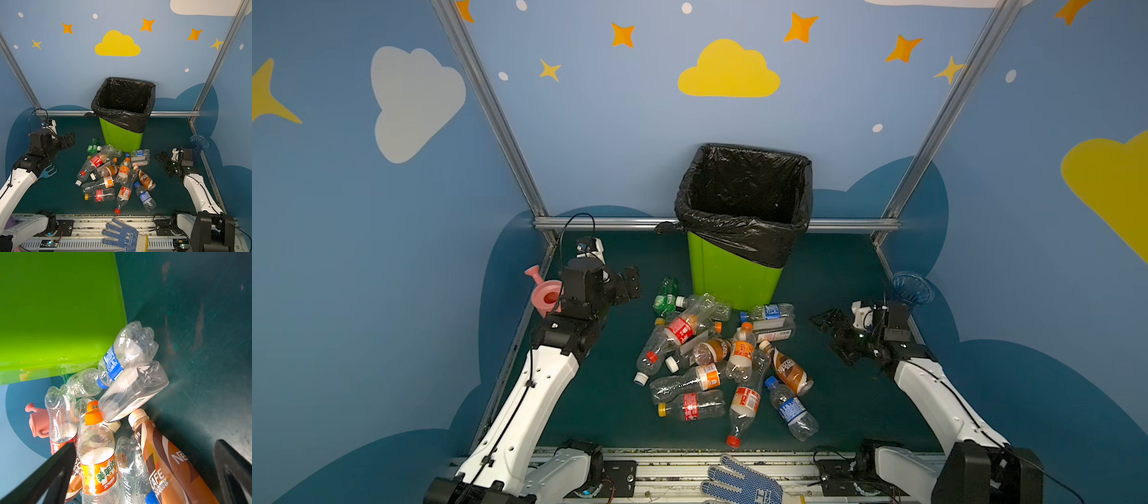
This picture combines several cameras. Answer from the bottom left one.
- How far apart sideways are the gripper tips and the orange-labelled bottle @ column 98, row 467, and in what direction? Answer in centimetres. Answer in JSON. Use signs: + is right.
- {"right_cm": -6.4}
- Hey, is the hand aimed at the brown coffee bottle @ column 166, row 461 to within about 5cm? Answer in JSON.
- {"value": false}
- How far ahead, along the approach direction, is the orange-labelled bottle @ column 98, row 467 from the gripper fingers? Answer in centimetres. Answer in JSON.
- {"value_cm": 7.1}
- To point directly at the orange-labelled bottle @ column 98, row 467, which way does the arm need to shift in the wrist camera view, upward or downward? Answer in JSON.
- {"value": "down"}
